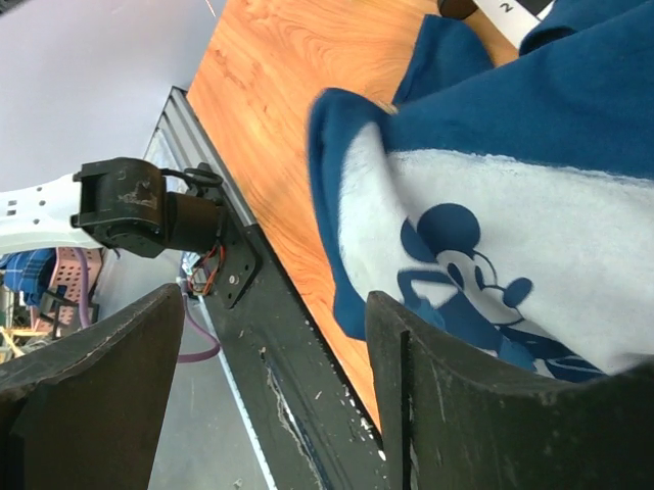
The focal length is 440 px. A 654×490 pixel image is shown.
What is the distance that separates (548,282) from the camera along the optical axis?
0.178 meters

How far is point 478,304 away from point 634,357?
5.5 cm

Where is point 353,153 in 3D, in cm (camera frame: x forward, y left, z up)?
(22.6, -1.3, 4.7)

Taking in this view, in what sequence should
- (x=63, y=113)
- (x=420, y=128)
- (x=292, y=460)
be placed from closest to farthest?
(x=420, y=128), (x=292, y=460), (x=63, y=113)

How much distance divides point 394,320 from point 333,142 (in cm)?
14.6

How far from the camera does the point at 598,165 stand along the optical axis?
0.557ft

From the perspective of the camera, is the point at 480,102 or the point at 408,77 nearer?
the point at 480,102

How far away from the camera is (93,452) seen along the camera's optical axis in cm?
8.0

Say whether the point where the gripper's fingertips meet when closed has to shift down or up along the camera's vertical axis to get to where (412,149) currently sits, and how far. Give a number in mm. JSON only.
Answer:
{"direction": "up", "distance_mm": 65}

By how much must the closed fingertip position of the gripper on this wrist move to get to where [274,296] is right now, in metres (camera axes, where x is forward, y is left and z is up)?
(0.260, 0.031, -0.031)

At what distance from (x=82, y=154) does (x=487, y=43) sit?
63.1 centimetres

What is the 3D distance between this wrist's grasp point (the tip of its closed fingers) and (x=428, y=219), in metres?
0.097

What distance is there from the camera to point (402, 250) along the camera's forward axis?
0.196 metres

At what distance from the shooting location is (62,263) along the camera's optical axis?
769mm

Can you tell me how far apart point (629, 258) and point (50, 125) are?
72.0 centimetres

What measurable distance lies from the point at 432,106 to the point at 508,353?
0.120m

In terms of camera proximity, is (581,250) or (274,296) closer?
(581,250)

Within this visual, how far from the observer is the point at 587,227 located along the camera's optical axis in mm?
174

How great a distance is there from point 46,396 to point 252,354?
0.363 meters

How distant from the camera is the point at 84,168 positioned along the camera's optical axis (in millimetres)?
397

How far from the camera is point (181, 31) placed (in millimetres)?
625

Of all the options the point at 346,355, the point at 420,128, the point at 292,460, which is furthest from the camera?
the point at 292,460

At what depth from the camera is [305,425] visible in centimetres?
35.6

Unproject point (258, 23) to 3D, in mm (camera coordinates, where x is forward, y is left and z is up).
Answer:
(508, 82, 261)

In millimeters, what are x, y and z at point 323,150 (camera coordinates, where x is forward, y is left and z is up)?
(240, 2, 52)

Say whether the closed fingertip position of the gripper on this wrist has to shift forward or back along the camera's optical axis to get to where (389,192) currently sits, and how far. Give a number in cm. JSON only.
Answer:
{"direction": "forward", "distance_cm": 5.9}
